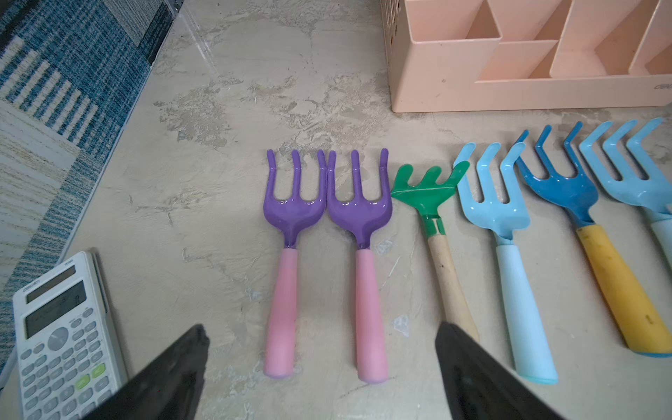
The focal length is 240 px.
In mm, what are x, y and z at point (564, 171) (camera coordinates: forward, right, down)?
(264, 268, -35)

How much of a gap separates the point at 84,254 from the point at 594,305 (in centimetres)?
51.2

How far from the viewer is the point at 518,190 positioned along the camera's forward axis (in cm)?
25.8

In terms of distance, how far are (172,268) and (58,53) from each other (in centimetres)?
33.1

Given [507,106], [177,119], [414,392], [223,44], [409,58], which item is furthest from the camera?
[223,44]

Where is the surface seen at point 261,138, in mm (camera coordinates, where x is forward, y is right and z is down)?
(316, -87, -83)

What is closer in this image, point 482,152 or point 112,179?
point 482,152

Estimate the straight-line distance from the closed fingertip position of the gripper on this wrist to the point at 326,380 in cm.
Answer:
14.6

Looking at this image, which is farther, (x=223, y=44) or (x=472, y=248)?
(x=223, y=44)

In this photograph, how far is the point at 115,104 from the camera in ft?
1.297

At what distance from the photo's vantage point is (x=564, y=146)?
0.272 m

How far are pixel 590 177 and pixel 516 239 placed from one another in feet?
0.380

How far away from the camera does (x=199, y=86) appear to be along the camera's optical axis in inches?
14.39

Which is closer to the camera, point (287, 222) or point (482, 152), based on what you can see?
point (287, 222)

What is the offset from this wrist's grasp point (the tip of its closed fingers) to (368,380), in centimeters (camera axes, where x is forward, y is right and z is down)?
(9.3, 3.3, 8.2)

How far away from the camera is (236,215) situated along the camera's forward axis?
0.275 metres

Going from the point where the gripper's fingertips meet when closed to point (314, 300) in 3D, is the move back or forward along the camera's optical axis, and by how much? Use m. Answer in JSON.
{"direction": "forward", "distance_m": 0.138}

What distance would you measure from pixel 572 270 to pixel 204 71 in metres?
0.529

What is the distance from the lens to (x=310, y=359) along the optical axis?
214 mm

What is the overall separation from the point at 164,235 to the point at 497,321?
0.355 metres

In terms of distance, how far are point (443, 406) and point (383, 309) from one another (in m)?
0.082

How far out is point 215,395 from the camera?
20.7 centimetres

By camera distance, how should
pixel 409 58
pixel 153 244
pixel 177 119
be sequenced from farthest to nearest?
pixel 177 119 → pixel 153 244 → pixel 409 58

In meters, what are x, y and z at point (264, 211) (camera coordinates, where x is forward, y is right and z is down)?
(0.269, -0.071, 0.008)

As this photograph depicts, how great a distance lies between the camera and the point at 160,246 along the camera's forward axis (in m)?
0.267

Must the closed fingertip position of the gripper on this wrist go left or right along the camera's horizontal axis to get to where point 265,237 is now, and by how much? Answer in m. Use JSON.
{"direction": "left", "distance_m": 0.068}

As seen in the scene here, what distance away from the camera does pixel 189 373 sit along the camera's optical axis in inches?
3.23
